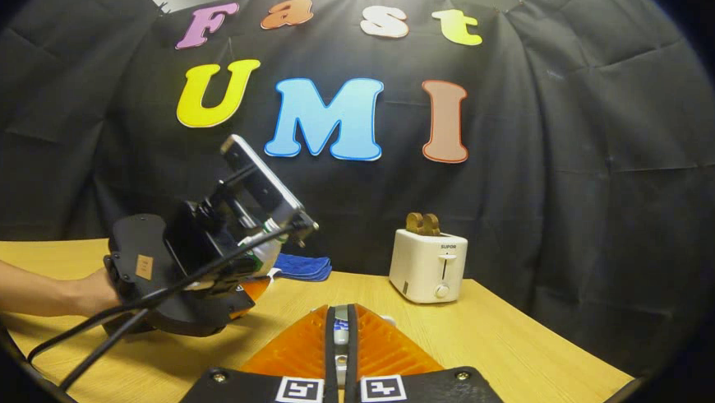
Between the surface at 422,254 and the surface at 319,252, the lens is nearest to the surface at 422,254.
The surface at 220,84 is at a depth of 29.8 inches.
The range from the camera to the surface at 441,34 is 30.8 inches.
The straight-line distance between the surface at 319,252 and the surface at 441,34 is 39.8 inches.
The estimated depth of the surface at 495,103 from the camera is 29.6 inches.
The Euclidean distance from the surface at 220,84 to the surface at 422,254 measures 35.2 inches.
